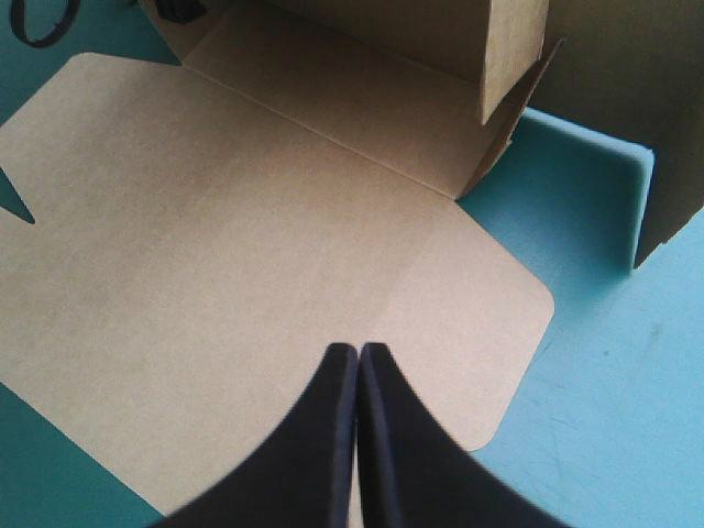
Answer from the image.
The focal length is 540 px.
- Looking at the image, does the cover at 484,314 sit to the right of the end effector? Reply YES or NO.
- YES
- How far forward of the tool tip is the cover at 484,314, along the tool axis (meters)?
- 0.232 meters
